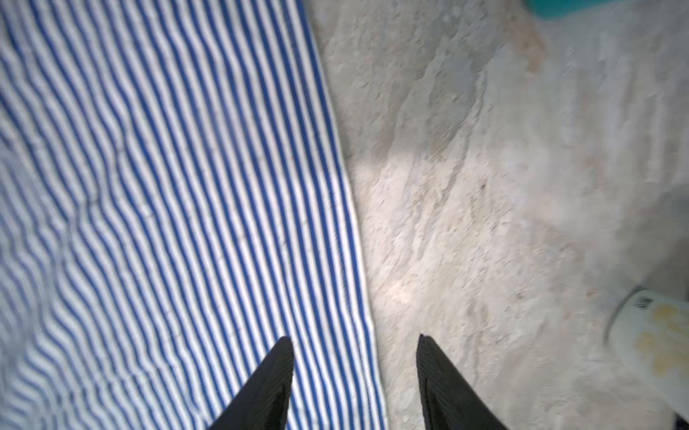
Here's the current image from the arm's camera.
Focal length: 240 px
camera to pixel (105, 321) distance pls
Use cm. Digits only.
17.5

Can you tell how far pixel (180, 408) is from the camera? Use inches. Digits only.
7.6

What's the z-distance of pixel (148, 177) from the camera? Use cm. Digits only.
16.0

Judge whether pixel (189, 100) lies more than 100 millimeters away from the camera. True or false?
True

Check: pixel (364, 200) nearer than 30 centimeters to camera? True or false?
True

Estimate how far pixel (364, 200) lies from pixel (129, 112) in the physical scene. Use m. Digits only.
0.159

